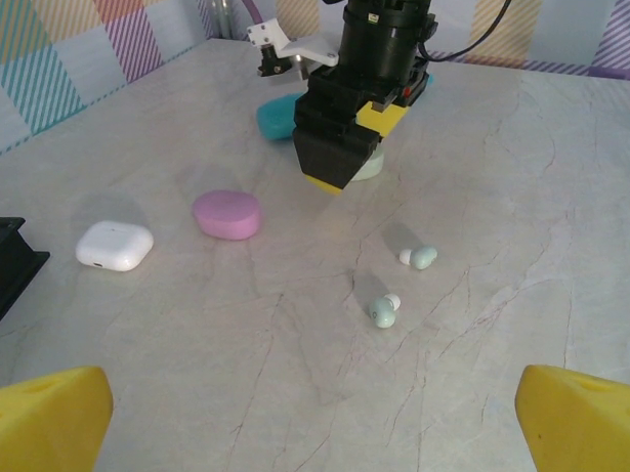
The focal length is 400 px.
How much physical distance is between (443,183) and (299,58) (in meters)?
0.173

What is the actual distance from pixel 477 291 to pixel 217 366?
0.187m

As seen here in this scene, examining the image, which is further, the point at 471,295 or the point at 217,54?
the point at 217,54

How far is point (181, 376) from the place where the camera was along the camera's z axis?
0.834 feet

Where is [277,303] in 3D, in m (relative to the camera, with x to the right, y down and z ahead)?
(-0.027, 0.049, 0.292)

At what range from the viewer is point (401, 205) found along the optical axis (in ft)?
1.192

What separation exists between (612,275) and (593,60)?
0.443m

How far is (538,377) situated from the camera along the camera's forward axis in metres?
0.087

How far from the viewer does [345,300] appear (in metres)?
0.290

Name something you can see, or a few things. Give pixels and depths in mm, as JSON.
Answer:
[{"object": "table", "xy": [520, 155], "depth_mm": 408}, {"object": "earbuds", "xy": [423, 258], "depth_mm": 299}]

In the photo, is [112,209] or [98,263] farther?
[112,209]

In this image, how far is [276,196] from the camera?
0.384 m

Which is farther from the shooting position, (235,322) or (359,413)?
(235,322)

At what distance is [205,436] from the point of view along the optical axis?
0.742 ft

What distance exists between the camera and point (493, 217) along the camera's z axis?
0.343 m

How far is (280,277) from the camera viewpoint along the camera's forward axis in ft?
1.014

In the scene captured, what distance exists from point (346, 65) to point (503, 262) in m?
0.189

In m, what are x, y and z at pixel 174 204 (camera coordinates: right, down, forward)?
(-0.135, -0.031, 0.385)
